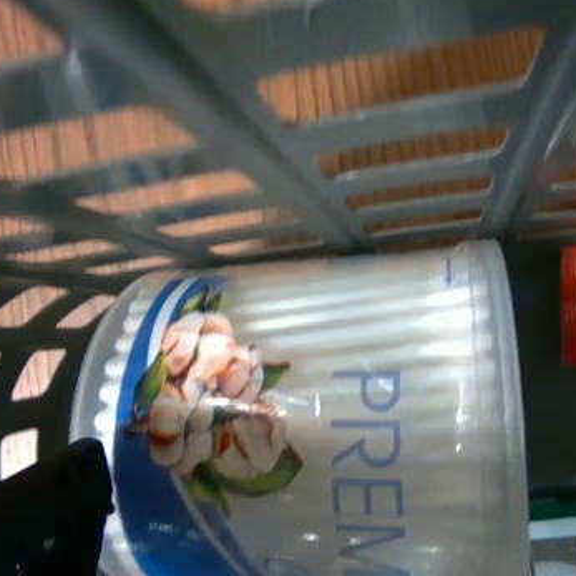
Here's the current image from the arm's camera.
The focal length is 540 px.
Query: Guess how far the round white-lidded container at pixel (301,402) is from the lens.
Result: roughly 92 mm
Query: The round white-lidded container: how far above or below the gripper axis, as the wrist camera sees it?
Result: up: 12 mm
Query: Which side of the fingers is the round white-lidded container on, and how far over?
Result: left: 8 mm
